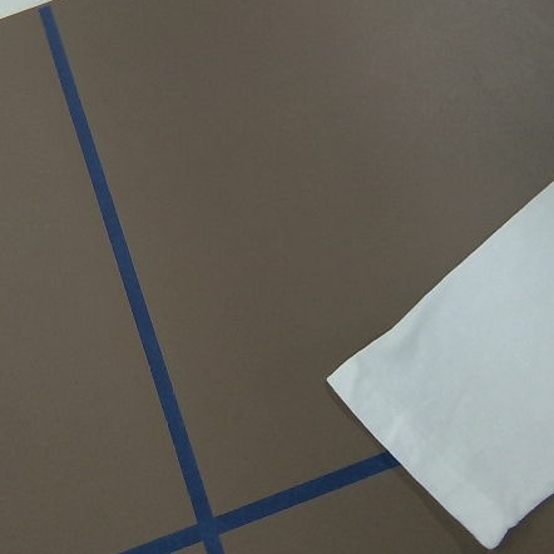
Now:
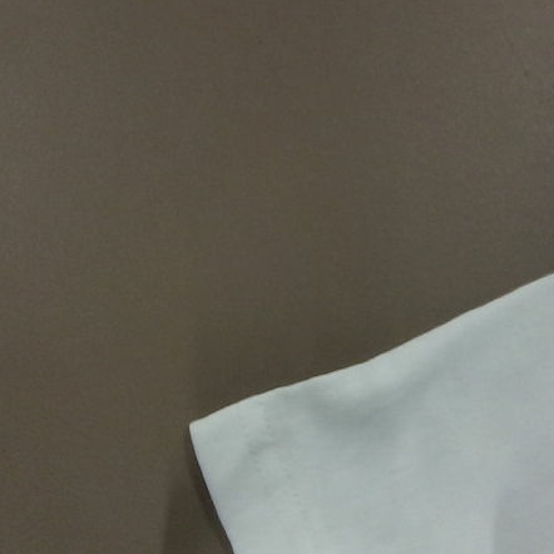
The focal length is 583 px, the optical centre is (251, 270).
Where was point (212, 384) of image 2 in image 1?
[329, 359]
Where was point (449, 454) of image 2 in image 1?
[438, 355]
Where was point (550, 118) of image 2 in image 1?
[433, 200]
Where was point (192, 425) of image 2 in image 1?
[327, 379]
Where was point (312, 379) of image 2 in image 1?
[371, 343]
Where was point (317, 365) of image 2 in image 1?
[371, 336]
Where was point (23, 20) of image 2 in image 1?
[183, 224]
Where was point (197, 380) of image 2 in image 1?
[322, 359]
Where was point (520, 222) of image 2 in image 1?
[435, 249]
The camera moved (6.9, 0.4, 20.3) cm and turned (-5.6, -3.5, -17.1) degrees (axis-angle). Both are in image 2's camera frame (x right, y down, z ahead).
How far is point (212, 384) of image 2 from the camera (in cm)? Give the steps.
In image 1: (329, 359)
Lens distortion: small
Without the rotation = (329, 359) rotated by (5.6, 3.5, 17.1) degrees = (343, 327)
Parallax in x = 343 - 212 = 131 px
Pixels from centre = 343 - 251 = 92 px
Depth = (focal length · move right - pixels from centre · move ahead) / parallax = (583 · 6.9 - 92 · 20.3) / 131 = (4022.7 - 1867.6) / 131 = 2155.1 / 131 = 16.5 cm
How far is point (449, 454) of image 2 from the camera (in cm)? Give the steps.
In image 1: (438, 355)
Lens distortion: small
Without the rotation = (438, 355) rotated by (5.6, 3.5, 17.1) degrees = (449, 356)
Parallax in y = 356 - 454 = -98 px
Pixels from centre = 356 - 270 = 86 px
Depth = (focal length · move down - pixels from centre · move ahead) / parallax = (583 · 0.4 - 86 · 20.3) / (-98) = (233.2 - 1745.8) / (-98) = -1512.6 / (-98) = 15.4 cm
